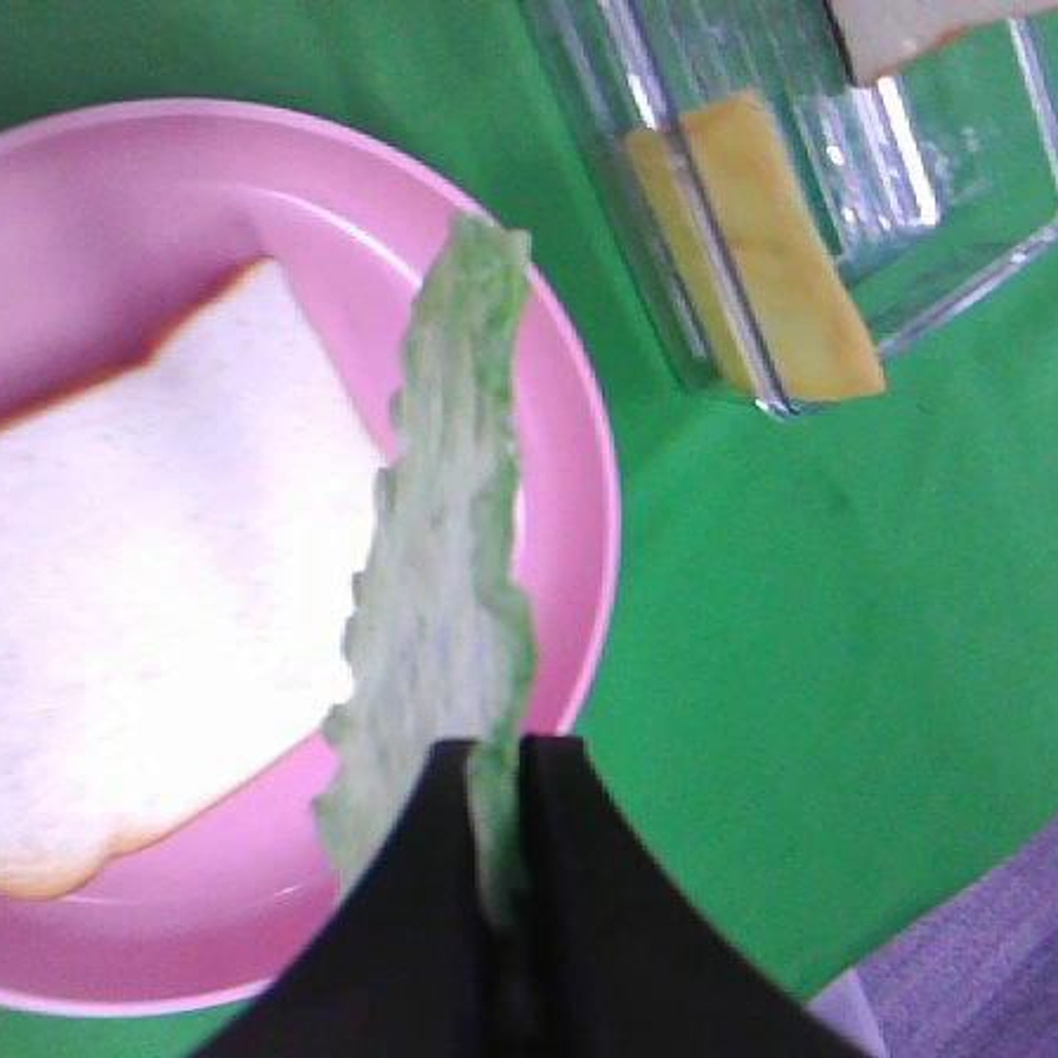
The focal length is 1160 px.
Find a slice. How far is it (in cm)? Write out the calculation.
Position in the image: (88, 627)
Edges: (5, 424), (230, 787)
Apparent size = √((230 − 5)² + (787 − 424)²) = 427 px
Actual size ≈ 9.8 cm
Depth = focal length × actual size ÷ apparent size = 1160 × 9.8 ÷ 427 = 26.6 cm
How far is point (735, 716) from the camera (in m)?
0.38
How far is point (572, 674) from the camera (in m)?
0.31
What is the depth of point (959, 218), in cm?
38.8
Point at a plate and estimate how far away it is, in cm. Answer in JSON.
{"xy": [20, 270], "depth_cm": 25.9}
